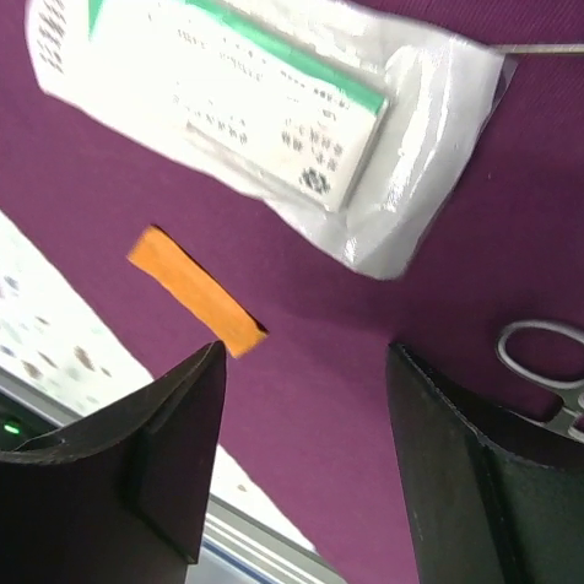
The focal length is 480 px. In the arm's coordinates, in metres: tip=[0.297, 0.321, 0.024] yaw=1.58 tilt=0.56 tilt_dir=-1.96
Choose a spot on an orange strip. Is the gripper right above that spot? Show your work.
Orange strip: pixel (156, 253)
Going straight down, the gripper lands at: (324, 331)
Gap right in the picture ≈ -0.069 m
Gap up in the picture ≈ 0.010 m
Picture right, in the arm's axes = (cos(yaw), sin(yaw)) = (cos(1.58), sin(1.58)) = (-0.009, 1.000)
Picture up, in the arm's axes = (-sin(yaw), cos(yaw)) = (-1.000, -0.009)
Move = gap right × picture right + gap up × picture up = -0.069 × (-0.009, 1.000) + 0.010 × (-1.000, -0.009) = (-0.009, -0.069) m
Target = tip + move = (0.297, 0.321) + (-0.009, -0.069) = (0.288, 0.252) m
Distance to move = √((-0.009)² + (-0.069)²) = 0.070 m
Lined up (within 0.02 m)? 0.070 ≥ 0.02, so no
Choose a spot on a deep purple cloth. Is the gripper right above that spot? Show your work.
Deep purple cloth: pixel (562, 227)
Going straight down, the gripper lands at: (324, 331)
Gap right in the picture ≈ 0.056 m
Gap up in the picture ≈ 0.056 m
Picture right, in the arm's axes = (cos(yaw), sin(yaw)) = (cos(1.58), sin(1.58)) = (-0.009, 1.000)
Picture up, in the arm's axes = (-sin(yaw), cos(yaw)) = (-1.000, -0.009)
Move = gap right × picture right + gap up × picture up = 0.056 × (-0.009, 1.000) + 0.056 × (-1.000, -0.009) = (-0.057, 0.055) m
Target = tip + move = (0.297, 0.321) + (-0.057, 0.055) = (0.240, 0.376) m
Distance to move = √((-0.057)² + 0.055²) = 0.079 m
Lined up (within 0.02 m)? 0.079 ≥ 0.02, so no
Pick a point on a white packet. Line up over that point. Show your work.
White packet: pixel (341, 112)
Going straight down, the gripper lands at: (324, 331)
Gap right in the picture ≈ 0.005 m
Gap up in the picture ≈ 0.073 m
Picture right, in the arm's axes = (cos(yaw), sin(yaw)) = (cos(1.58), sin(1.58)) = (-0.009, 1.000)
Picture up, in the arm's axes = (-sin(yaw), cos(yaw)) = (-1.000, -0.009)
Move = gap right × picture right + gap up × picture up = 0.005 × (-0.009, 1.000) + 0.073 × (-1.000, -0.009) = (-0.073, 0.004) m
Target = tip + move = (0.297, 0.321) + (-0.073, 0.004) = (0.224, 0.325) m
Distance to move = √((-0.073)² + 0.004²) = 0.073 m
Lined up before the move (within 0.02 m)? 0.073 ≥ 0.02, so no
